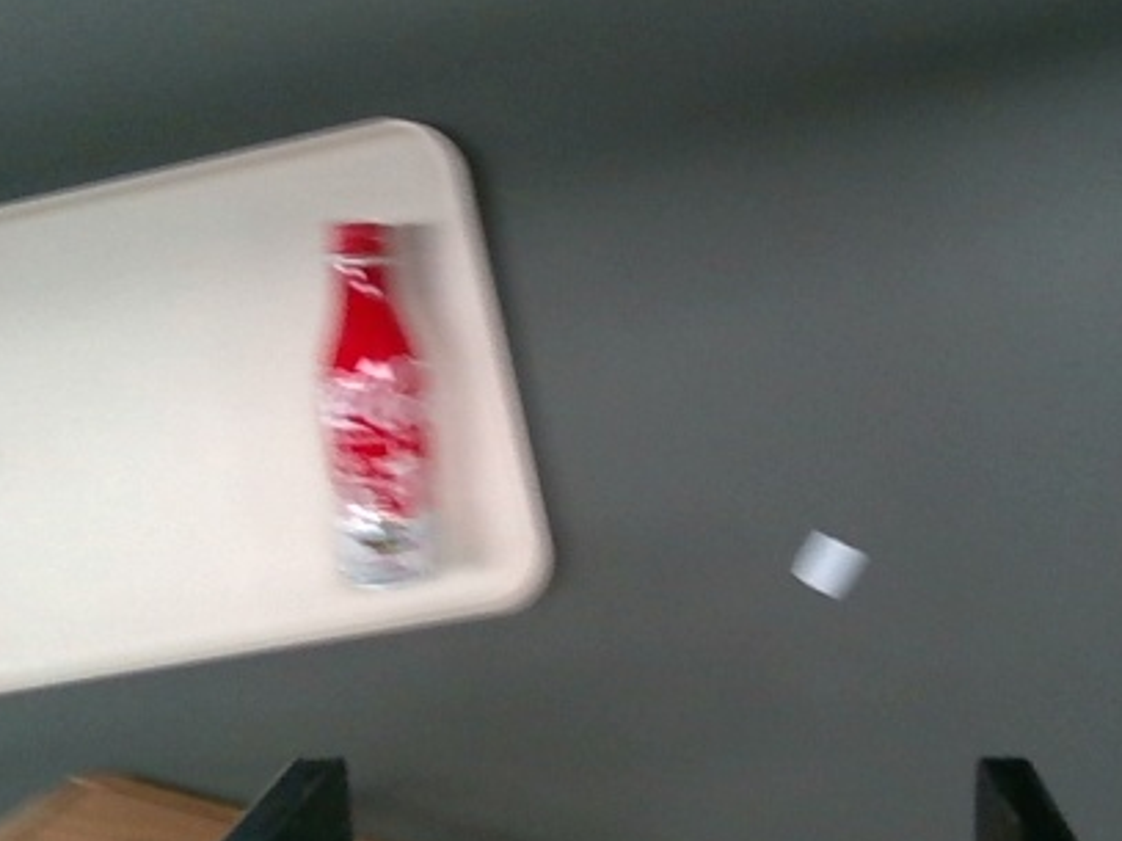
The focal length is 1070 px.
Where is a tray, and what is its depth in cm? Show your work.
Pixel: (100, 442)
Edge pixels: (126, 179), (233, 655)
Apparent size = sqrt((233 - 126)**2 + (655 - 179)**2) = 488 px
Actual size ~ 27.1 cm
Depth = focal length * actual size / apparent size = 1070 * 27.1 / 488 = 59.4 cm
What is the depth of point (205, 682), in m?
0.607
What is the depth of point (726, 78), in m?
0.545
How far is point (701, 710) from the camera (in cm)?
59.0
